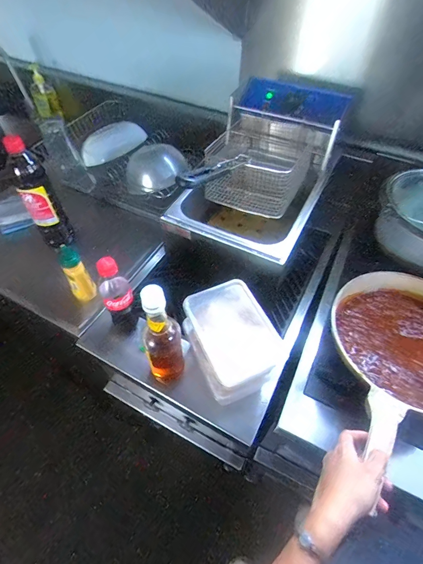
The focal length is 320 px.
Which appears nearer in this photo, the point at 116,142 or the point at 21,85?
the point at 116,142

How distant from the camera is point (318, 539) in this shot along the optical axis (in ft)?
1.073

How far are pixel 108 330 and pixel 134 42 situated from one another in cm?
110.0

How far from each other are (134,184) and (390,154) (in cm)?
64.6

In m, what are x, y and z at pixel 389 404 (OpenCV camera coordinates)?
(0.280, 0.193, 0.502)

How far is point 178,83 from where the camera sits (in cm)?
117.8

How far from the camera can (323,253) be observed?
741 mm

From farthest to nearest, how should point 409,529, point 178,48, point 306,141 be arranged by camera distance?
point 178,48 → point 306,141 → point 409,529

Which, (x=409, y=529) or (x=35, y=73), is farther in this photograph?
(x=35, y=73)

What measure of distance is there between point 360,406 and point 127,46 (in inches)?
55.40

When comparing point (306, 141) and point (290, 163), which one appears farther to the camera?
point (290, 163)

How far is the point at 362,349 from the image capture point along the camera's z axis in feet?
1.964

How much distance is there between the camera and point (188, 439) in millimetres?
757

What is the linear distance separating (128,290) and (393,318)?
0.525 metres

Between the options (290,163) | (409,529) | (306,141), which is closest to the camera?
(409,529)

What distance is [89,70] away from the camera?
1361 millimetres

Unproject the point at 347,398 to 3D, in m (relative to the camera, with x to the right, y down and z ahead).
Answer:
(0.252, 0.215, 0.590)

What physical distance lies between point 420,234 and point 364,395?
1.091 ft

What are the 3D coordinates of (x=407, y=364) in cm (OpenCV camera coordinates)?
(35.9, 15.1, 58.5)

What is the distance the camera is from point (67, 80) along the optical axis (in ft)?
3.713

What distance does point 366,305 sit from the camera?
25.75 inches

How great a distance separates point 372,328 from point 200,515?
0.587 metres

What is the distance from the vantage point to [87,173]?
887 mm
